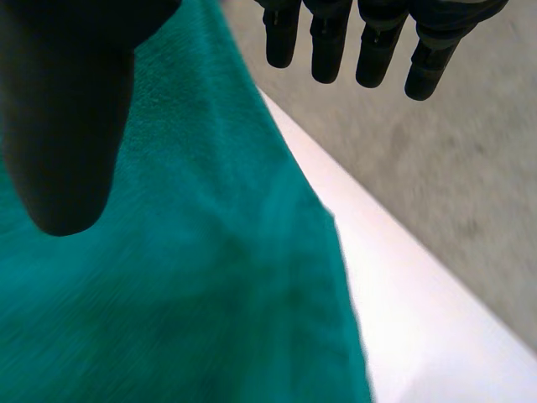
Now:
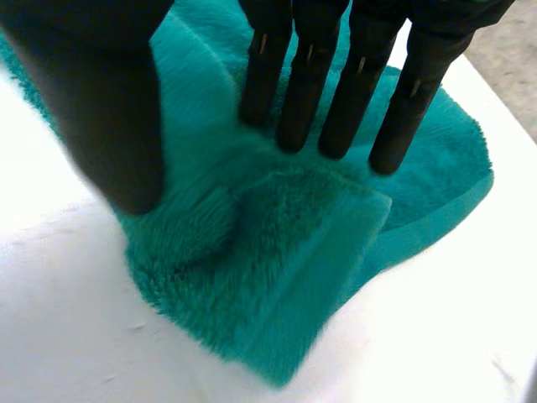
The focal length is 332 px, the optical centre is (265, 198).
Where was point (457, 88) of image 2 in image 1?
[410, 270]
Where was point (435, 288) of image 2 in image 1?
out of view
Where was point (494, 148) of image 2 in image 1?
[458, 335]
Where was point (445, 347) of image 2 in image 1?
out of view
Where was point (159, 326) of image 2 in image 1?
out of view
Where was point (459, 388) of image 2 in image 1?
out of view
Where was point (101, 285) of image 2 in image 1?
out of view
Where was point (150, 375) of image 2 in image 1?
out of view
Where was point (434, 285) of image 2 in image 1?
out of view
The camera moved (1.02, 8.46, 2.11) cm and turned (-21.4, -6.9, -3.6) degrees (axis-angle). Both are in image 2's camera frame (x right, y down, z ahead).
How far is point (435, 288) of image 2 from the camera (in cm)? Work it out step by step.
Match in image 1: out of view, so can't triangulate
Estimated depth ≈ 18.8 cm
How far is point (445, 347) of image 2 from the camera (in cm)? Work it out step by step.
Match in image 1: out of view, so can't triangulate
Estimated depth ≈ 17.1 cm
